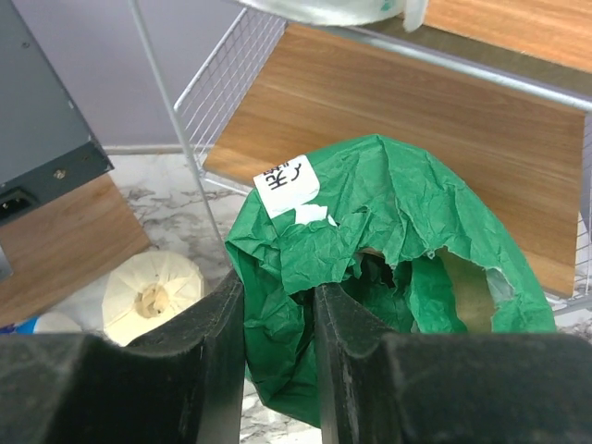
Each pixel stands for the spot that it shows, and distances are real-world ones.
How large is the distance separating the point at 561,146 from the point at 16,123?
420 mm

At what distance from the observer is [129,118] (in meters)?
0.56

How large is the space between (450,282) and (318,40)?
0.30 meters

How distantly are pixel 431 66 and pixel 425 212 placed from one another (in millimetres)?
287

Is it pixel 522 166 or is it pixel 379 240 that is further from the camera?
pixel 522 166

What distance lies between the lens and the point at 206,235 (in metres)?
0.54

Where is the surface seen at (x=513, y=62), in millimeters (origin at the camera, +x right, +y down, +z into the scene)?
(74, -55, 123)

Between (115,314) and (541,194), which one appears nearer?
(541,194)

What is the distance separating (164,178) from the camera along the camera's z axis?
0.57 metres

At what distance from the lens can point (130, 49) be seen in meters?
0.45

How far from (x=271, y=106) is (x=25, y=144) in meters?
0.18

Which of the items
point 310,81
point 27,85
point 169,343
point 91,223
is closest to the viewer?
point 169,343

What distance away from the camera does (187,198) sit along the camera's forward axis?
56.0 centimetres

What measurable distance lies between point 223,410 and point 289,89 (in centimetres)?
29.8

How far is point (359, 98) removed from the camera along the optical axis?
0.33 metres

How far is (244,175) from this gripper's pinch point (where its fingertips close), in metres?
0.16

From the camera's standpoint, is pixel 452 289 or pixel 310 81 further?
pixel 310 81

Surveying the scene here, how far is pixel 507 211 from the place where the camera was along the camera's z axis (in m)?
0.28

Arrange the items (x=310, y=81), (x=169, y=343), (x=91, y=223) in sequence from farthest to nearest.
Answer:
1. (x=91, y=223)
2. (x=310, y=81)
3. (x=169, y=343)

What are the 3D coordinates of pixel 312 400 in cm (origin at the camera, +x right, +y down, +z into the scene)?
(0.5, 6.4, 13.2)

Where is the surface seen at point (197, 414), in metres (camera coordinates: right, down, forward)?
(-0.018, 0.033, 0.063)

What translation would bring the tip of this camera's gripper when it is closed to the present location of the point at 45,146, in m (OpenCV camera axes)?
(-0.162, -0.071, 0.089)

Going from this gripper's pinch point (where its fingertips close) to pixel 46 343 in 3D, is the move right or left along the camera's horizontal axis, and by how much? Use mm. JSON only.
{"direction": "left", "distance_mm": 18}

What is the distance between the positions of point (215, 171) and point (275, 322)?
195 millimetres

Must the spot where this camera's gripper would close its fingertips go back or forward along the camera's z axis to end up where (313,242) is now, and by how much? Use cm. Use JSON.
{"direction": "back", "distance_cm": 3.2}

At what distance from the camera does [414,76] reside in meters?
0.34

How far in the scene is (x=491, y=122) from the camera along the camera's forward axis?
1.037 ft
